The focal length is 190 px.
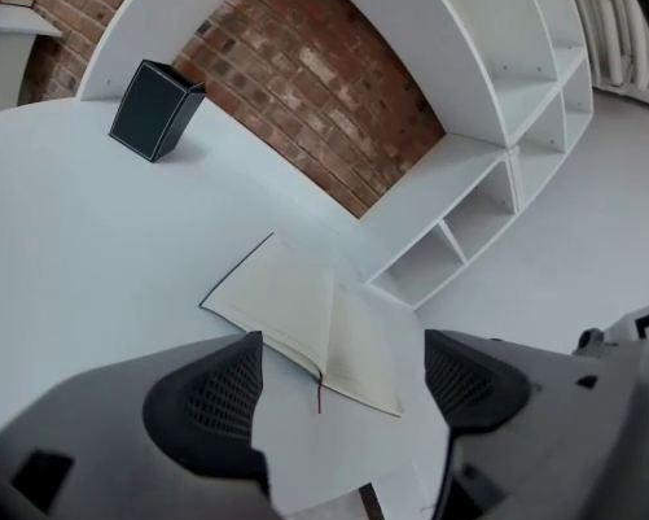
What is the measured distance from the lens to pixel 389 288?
0.58m

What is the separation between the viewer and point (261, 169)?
18.77 inches

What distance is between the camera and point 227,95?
397mm

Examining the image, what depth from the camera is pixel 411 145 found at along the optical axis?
561 millimetres

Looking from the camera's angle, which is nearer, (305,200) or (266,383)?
(266,383)

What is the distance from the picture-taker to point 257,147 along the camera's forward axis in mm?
439

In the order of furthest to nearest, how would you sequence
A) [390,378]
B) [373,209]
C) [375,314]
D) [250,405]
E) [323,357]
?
[373,209] > [375,314] > [390,378] > [323,357] > [250,405]

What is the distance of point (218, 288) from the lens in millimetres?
200

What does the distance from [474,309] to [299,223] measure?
2.753 ft

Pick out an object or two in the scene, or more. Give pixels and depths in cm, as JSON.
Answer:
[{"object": "thin ribbon marker", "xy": [319, 394], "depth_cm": 19.0}]

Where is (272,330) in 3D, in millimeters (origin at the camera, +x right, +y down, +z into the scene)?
(-57, 77, 212)

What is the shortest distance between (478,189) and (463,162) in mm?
279

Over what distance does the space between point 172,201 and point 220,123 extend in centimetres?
30.3

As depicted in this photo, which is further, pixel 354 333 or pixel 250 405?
pixel 354 333

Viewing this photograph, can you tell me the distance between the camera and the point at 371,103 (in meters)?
0.46

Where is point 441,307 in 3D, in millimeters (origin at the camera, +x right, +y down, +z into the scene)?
(566, 251, 859)

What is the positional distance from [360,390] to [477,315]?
79.0 centimetres

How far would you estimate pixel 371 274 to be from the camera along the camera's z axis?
488mm
